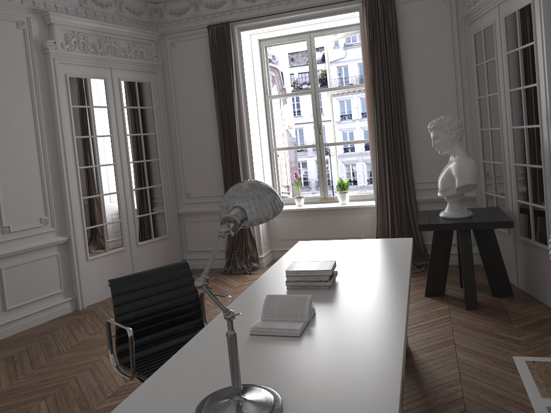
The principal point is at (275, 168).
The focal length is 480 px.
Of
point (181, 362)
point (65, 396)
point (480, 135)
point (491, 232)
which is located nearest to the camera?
point (181, 362)

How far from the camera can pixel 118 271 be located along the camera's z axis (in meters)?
5.52

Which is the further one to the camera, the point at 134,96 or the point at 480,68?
the point at 134,96

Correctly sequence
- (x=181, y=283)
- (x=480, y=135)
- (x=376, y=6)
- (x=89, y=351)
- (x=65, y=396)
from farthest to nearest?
(x=376, y=6) → (x=480, y=135) → (x=89, y=351) → (x=65, y=396) → (x=181, y=283)

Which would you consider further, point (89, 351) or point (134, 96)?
point (134, 96)

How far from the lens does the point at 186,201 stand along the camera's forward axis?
6361 millimetres

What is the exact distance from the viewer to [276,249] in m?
6.40

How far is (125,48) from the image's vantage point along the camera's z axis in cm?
575

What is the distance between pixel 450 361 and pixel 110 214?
12.8ft

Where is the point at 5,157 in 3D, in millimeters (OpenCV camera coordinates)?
(-2588, -97, 4562)

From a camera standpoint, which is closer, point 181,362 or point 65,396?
point 181,362

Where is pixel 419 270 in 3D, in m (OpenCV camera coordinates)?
(1.60, 1.14, 5.29)

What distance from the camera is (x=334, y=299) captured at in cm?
241

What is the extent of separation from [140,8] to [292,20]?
6.45 ft

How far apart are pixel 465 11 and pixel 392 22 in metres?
0.76

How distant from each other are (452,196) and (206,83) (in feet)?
11.2

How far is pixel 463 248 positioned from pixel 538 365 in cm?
124

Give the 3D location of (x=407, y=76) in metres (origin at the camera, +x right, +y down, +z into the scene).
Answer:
(1.51, -1.05, 5.43)

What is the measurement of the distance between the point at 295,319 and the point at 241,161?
12.9 feet

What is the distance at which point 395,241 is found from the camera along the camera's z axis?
11.7ft

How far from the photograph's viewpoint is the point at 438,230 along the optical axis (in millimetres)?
4073

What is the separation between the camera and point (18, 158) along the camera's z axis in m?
4.66

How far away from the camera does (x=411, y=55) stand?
213 inches
